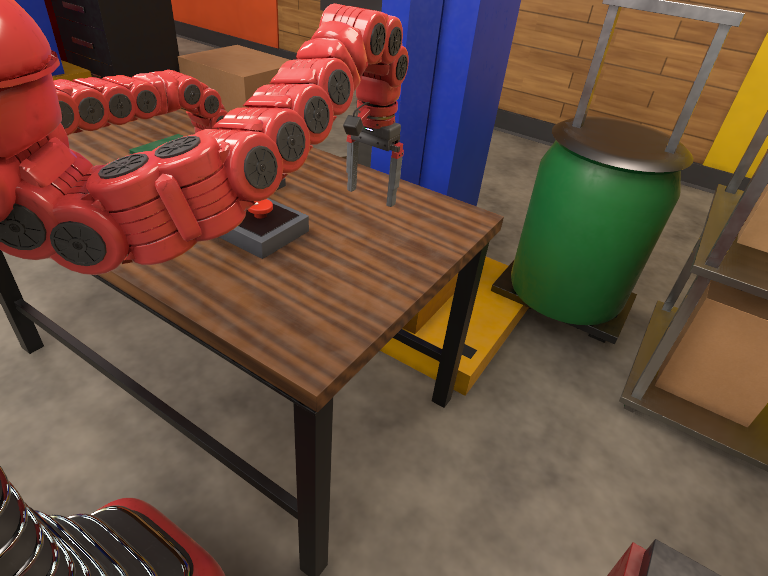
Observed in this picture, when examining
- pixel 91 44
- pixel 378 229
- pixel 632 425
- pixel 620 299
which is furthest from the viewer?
pixel 91 44

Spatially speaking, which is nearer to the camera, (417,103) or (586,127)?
(417,103)

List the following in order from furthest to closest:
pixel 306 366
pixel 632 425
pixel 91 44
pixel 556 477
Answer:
pixel 91 44, pixel 632 425, pixel 556 477, pixel 306 366

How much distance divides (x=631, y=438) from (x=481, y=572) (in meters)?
0.854

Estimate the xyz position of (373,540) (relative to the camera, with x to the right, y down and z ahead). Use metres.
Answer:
(-0.033, 0.791, 1.608)

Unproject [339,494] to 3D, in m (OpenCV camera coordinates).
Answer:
(-0.149, 0.693, 1.721)

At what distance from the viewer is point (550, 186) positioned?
205.3cm

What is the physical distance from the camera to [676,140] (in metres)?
1.907

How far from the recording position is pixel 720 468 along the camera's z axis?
1.930 m

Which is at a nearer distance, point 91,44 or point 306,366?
point 306,366

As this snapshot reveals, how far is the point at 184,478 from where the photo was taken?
1721 mm

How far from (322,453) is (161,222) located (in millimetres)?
760

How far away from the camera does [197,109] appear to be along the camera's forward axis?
1.132 metres

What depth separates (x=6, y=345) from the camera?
212.3cm

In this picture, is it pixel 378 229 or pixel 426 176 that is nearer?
pixel 378 229

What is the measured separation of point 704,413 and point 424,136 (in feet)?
5.078

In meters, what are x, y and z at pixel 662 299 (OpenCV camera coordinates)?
(1.501, 0.062, 2.765)

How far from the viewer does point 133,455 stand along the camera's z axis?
1773 millimetres

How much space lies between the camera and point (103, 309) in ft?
7.686

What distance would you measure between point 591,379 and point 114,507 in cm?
185.6

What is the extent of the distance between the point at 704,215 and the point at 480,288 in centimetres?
216.4

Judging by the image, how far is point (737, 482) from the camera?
1.887 meters

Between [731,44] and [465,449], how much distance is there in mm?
3424
